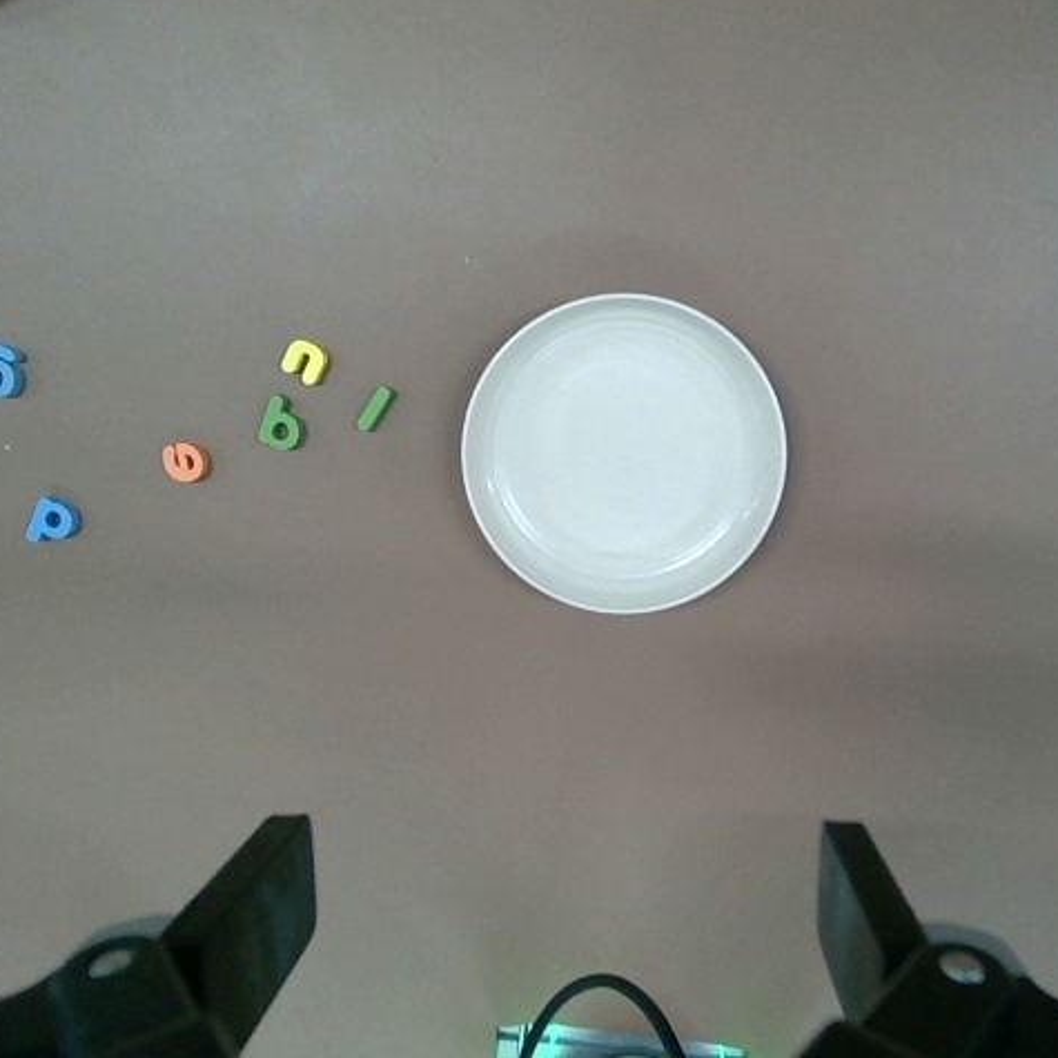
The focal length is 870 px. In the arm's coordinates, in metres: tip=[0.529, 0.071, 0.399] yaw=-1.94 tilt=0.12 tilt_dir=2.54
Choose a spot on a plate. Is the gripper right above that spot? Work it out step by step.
Plate: pixel (622, 433)
Spot straight below the gripper: (625, 478)
Offset right in the picture ≈ -0.002 m
Offset up in the picture ≈ 0.029 m
Picture right, in the arm's axes = (cos(yaw), sin(yaw)) = (cos(-1.94), sin(-1.94)) = (-0.361, -0.933)
Picture up, in the arm's axes = (-sin(yaw), cos(yaw)) = (0.933, -0.361)
Move = offset right × picture right + offset up × picture up = -0.002 × (-0.361, -0.933) + 0.029 × (0.933, -0.361) = (0.028, -0.009) m
New position = tip + move = (0.529, 0.071) + (0.028, -0.009) = (0.557, 0.062) m
Distance to move = √(0.028² + (-0.009)²) = 0.029 m
Lined up (within 0.02 m)? 0.029 ≥ 0.02, so no
